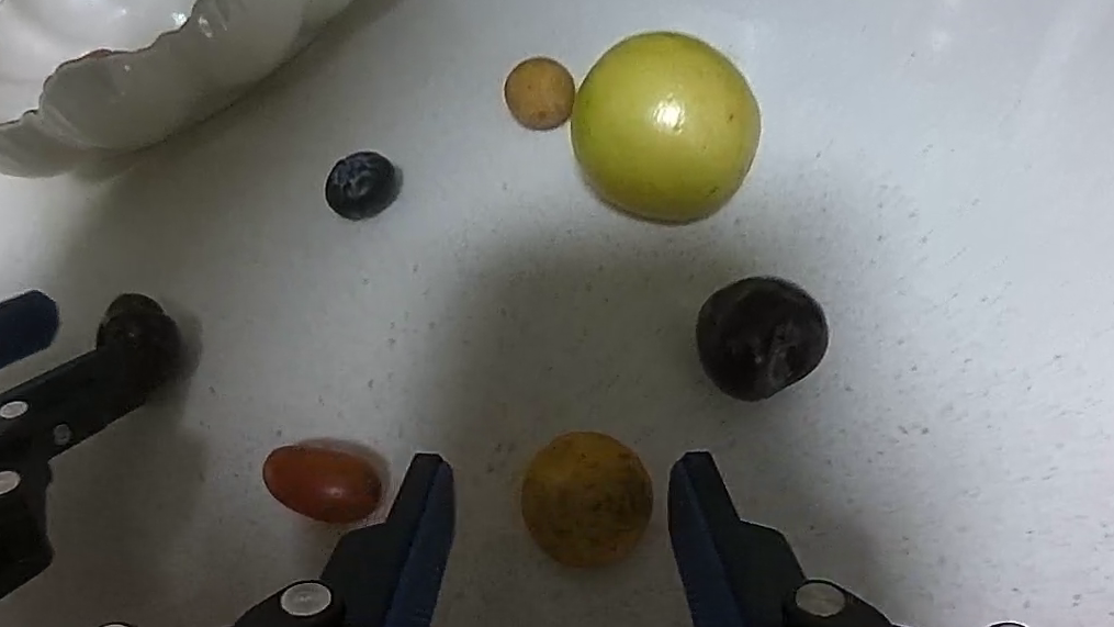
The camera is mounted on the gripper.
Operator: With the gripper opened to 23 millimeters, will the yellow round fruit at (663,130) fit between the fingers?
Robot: no
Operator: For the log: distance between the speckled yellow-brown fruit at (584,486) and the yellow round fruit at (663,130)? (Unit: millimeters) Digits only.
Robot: 80
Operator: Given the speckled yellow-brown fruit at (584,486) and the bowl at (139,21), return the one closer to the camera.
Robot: speckled yellow-brown fruit
